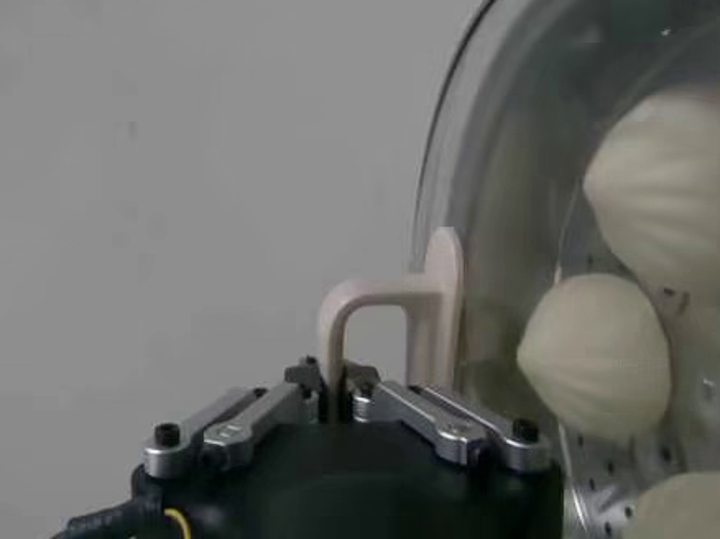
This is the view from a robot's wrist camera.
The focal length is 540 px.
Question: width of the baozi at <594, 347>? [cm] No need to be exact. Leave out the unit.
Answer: 6

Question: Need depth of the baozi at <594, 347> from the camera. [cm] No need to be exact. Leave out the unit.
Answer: 24

